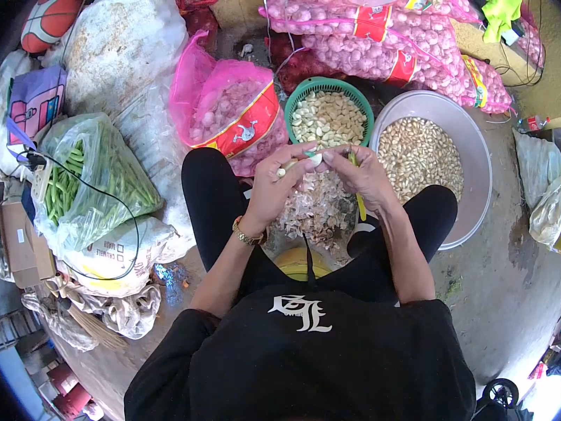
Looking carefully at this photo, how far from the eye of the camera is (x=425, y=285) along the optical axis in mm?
295

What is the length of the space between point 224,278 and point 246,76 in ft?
1.763

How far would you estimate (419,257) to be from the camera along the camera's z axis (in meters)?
0.301

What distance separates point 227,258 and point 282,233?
52.9cm

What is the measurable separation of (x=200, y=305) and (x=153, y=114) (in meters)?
0.458

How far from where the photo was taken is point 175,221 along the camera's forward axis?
598mm

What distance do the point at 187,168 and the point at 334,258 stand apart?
65.1 cm

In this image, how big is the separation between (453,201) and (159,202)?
0.714m

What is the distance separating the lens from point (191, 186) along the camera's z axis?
410mm

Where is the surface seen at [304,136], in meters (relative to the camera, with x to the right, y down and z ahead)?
(0.084, -0.263, 0.734)

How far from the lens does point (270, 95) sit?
52.2 centimetres

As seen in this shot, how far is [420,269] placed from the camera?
0.297 meters

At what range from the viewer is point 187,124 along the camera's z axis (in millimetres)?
527

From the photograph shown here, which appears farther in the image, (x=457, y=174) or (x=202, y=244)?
(x=457, y=174)

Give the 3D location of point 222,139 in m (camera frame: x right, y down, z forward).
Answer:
(-0.156, -0.189, 0.548)

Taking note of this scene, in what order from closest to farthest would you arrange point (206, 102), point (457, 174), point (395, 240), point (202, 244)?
point (395, 240) < point (202, 244) < point (206, 102) < point (457, 174)

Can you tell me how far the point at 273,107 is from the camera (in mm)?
538

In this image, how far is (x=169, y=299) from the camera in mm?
919

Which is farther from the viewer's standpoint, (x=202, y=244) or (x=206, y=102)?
(x=206, y=102)

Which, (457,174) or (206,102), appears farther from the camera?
(457,174)

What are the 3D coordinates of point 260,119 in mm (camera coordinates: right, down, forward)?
(-55, -239, 534)

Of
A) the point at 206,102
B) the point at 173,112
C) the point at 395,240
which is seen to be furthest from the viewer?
the point at 206,102

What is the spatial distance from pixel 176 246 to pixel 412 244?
0.675 meters
